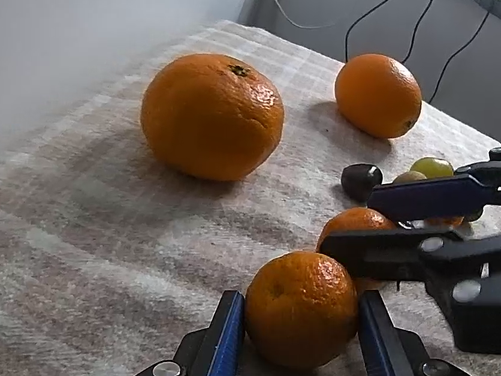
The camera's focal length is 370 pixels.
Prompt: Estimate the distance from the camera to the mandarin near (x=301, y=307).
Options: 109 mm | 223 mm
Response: 109 mm

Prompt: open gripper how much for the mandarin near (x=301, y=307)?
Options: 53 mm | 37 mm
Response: 37 mm

